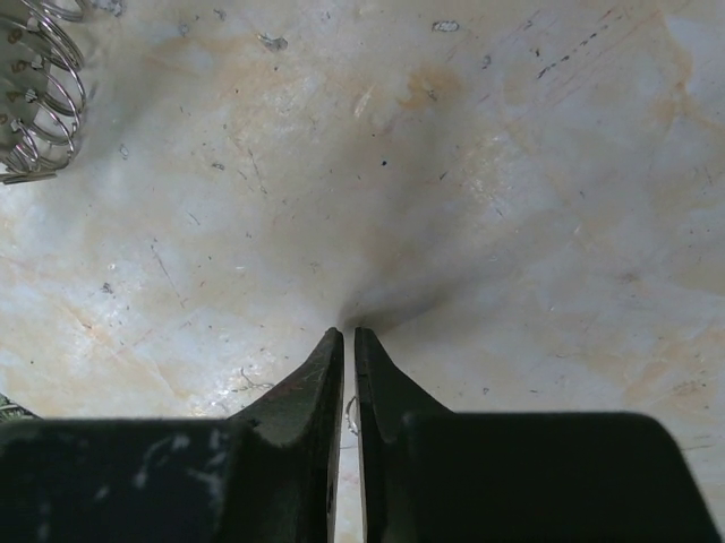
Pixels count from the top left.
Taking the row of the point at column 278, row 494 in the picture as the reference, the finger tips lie above it.
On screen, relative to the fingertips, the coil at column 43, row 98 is higher.
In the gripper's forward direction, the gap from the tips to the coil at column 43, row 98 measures 3.6 cm.
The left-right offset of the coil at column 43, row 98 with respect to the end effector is 8.5 cm left.
